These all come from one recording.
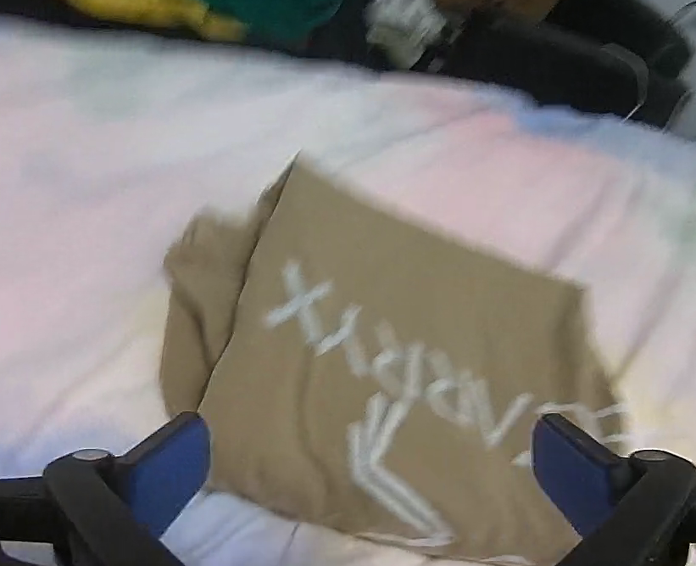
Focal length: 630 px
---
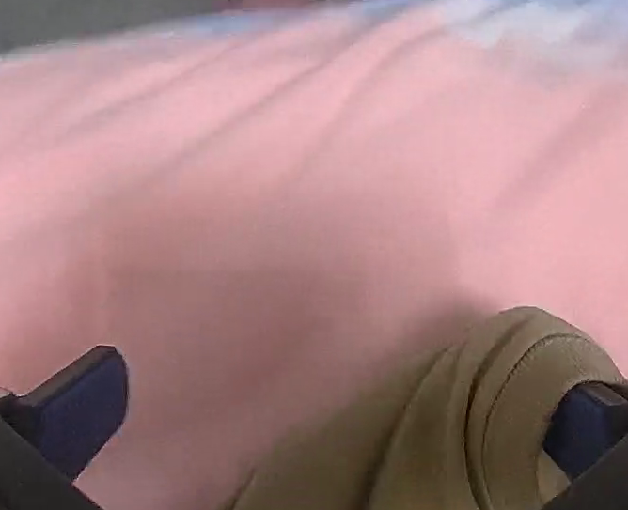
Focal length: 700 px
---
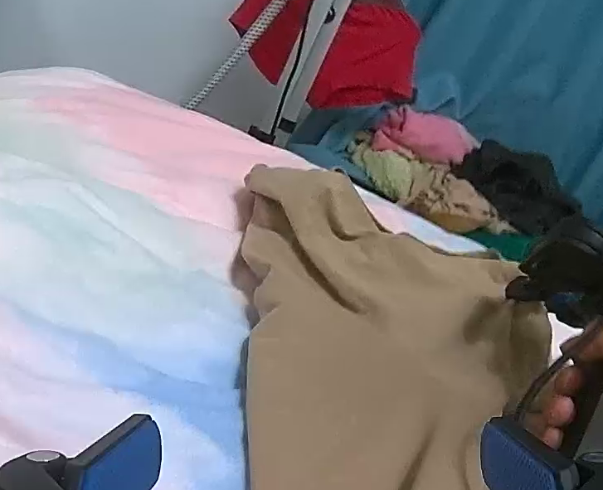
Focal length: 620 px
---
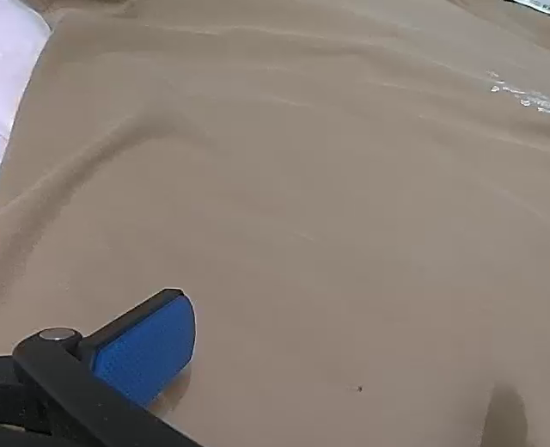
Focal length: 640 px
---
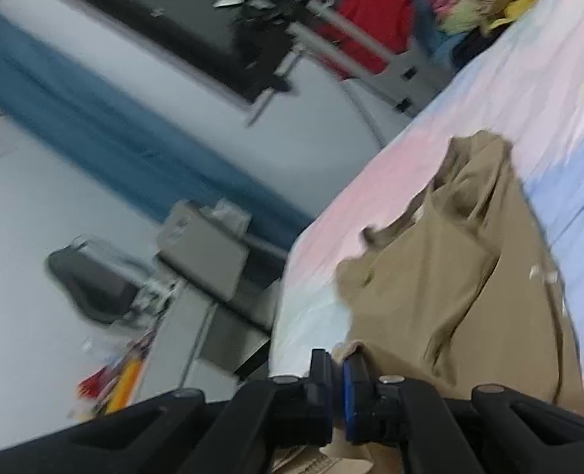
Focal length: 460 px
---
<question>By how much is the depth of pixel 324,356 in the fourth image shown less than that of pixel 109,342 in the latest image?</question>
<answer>1628 millimeters</answer>
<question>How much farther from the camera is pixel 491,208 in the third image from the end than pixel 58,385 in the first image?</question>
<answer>1135 millimeters</answer>
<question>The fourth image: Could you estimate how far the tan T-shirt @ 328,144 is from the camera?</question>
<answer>around 268 millimeters</answer>
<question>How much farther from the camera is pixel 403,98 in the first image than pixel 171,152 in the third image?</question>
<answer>79 millimeters</answer>
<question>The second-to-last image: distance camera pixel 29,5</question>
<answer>around 323 millimeters</answer>
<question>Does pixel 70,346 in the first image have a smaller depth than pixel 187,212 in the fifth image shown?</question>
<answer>yes</answer>
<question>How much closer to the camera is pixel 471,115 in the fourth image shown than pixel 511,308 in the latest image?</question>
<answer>52 millimeters</answer>
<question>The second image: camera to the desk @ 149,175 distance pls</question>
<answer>around 178 millimeters</answer>
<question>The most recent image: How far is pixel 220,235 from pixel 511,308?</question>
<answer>around 1598 millimeters</answer>
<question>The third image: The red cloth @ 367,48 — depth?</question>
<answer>around 1286 millimeters</answer>
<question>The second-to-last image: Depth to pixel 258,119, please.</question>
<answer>around 274 millimeters</answer>
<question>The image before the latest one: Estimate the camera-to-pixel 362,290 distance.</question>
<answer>around 216 millimeters</answer>
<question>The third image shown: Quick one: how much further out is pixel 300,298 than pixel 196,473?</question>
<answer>around 126 millimeters</answer>
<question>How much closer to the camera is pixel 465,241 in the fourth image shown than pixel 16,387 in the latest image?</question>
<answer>1182 millimeters</answer>
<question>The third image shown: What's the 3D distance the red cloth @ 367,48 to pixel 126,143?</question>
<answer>around 939 millimeters</answer>
